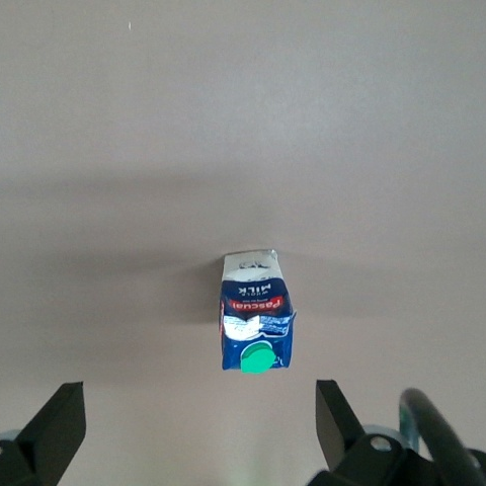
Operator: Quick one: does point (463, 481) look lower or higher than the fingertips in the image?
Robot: lower
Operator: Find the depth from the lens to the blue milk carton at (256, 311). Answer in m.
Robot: approx. 0.379 metres
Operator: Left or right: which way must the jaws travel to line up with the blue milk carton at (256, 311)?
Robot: right
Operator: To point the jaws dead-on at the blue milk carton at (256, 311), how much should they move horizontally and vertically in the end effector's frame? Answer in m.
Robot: 0.042 metres to the right, then 0.030 metres down
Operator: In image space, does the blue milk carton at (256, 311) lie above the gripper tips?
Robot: yes
